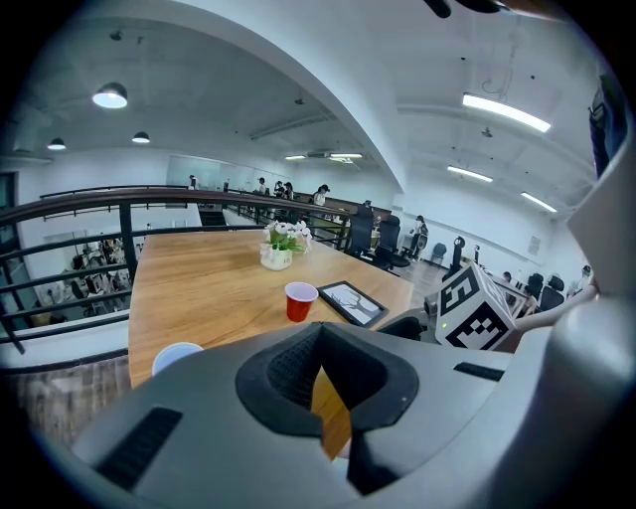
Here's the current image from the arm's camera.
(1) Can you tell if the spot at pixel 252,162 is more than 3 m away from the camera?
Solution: Yes.
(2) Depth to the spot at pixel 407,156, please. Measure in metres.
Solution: It's roughly 3.956 m from the lens.
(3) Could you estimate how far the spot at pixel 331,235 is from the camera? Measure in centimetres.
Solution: 309.8 cm.
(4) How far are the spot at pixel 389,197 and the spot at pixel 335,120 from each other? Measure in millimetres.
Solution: Around 3303 mm, point to point.
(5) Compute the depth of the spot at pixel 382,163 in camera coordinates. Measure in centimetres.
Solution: Roughly 285.2 cm from the viewpoint.
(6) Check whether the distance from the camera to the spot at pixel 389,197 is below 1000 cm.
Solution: Yes.
